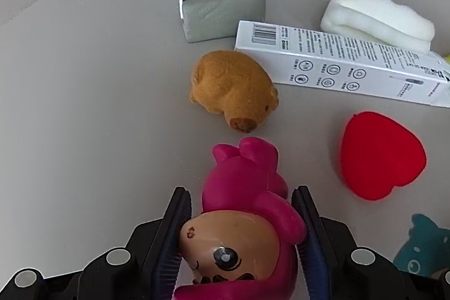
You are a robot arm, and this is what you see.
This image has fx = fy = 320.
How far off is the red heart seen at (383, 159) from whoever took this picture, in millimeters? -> approximately 139 mm
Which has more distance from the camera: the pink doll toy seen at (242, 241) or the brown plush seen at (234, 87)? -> the brown plush
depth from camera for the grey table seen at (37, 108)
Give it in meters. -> approximately 0.166 m
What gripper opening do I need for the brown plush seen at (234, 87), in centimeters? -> approximately 4.5 cm
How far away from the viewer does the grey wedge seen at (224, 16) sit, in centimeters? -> approximately 19.6 cm
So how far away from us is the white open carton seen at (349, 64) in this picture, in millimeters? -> approximately 176 mm
